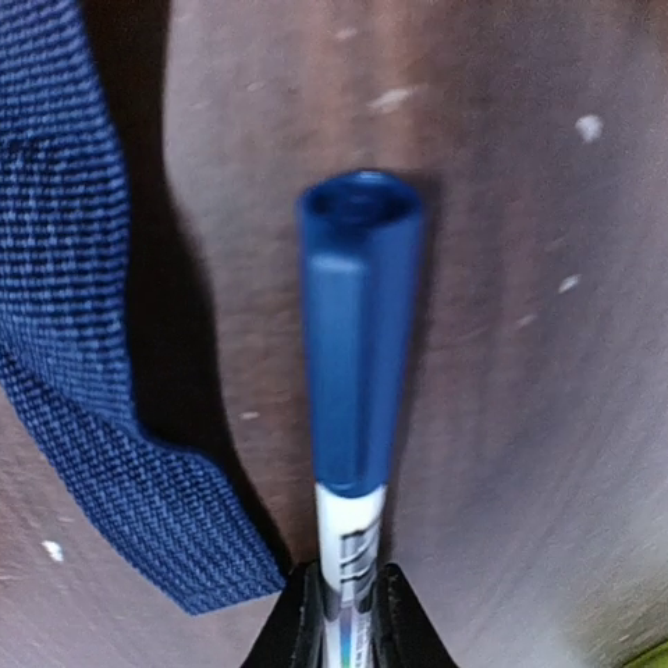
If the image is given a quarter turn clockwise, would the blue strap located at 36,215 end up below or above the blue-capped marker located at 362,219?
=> above
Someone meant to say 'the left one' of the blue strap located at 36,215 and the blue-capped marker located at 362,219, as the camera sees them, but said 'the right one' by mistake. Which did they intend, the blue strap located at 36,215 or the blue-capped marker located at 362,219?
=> the blue strap
